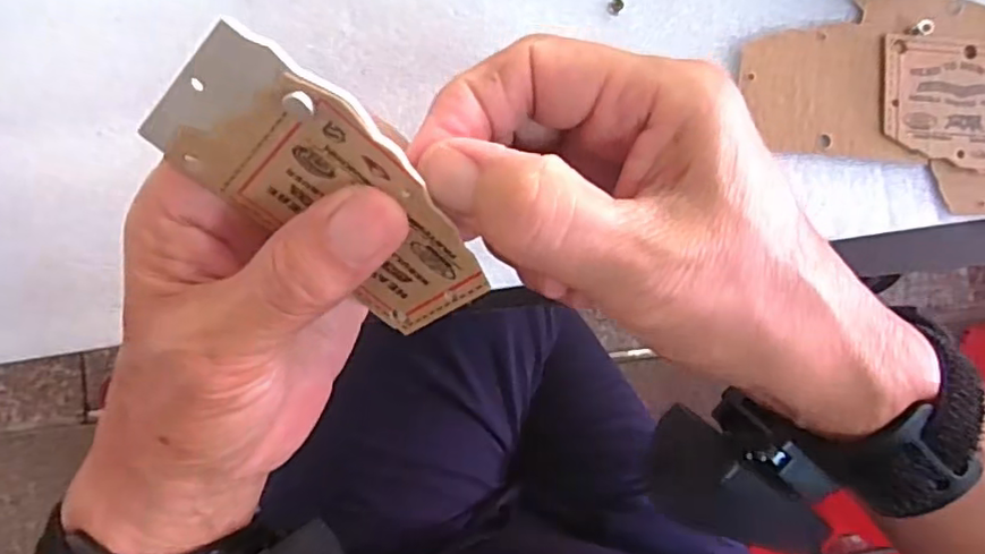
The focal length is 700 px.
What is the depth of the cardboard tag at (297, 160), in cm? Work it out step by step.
Endpoints: (182, 67), (488, 292)
Actual size ~ 9.3 cm
Size in the image = sqrt((488 - 182)**2 + (292 - 67)**2) = 380 px
Depth = focal length * actual size / size in the image = 700 * 9.3 / 380 = 17.1 cm
